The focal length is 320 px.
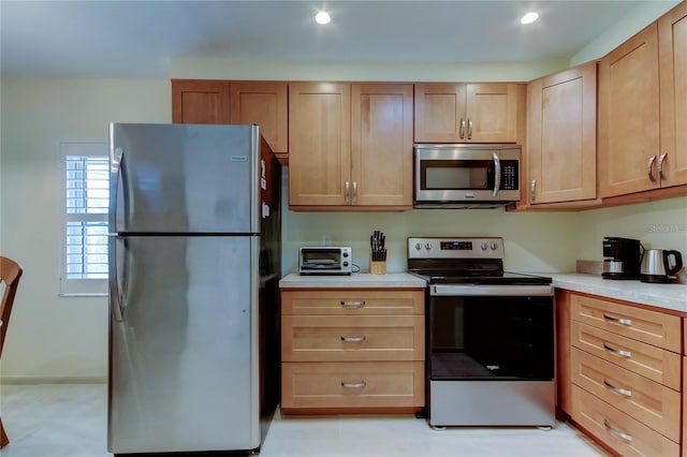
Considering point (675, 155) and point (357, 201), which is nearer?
point (675, 155)

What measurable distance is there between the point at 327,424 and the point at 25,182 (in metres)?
2.98

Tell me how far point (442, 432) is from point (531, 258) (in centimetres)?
149

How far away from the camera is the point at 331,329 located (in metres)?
1.99

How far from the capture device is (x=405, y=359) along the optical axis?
198 cm

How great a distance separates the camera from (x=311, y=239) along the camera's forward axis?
2562mm

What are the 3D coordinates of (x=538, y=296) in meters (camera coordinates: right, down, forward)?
(1.17, 0.41, 1.94)

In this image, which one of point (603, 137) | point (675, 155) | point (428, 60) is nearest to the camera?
point (675, 155)

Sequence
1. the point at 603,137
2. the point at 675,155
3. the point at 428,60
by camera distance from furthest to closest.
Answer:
the point at 428,60 > the point at 603,137 > the point at 675,155

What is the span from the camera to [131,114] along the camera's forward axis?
261 centimetres

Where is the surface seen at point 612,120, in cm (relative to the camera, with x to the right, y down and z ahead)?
(156, -62, 188)

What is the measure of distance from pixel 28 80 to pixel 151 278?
7.63 feet

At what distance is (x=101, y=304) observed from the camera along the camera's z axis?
2.63 meters

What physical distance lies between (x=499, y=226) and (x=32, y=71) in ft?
12.6

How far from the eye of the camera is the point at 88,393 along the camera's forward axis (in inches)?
94.6

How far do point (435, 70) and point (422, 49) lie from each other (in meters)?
0.21

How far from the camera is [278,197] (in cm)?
235

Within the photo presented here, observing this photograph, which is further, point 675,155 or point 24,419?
point 24,419

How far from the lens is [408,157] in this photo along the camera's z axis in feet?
7.40

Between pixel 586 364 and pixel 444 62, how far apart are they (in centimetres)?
212

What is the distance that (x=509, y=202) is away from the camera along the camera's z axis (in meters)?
2.29

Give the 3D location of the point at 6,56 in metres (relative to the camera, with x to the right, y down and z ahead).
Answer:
(-2.37, -1.21, 2.28)
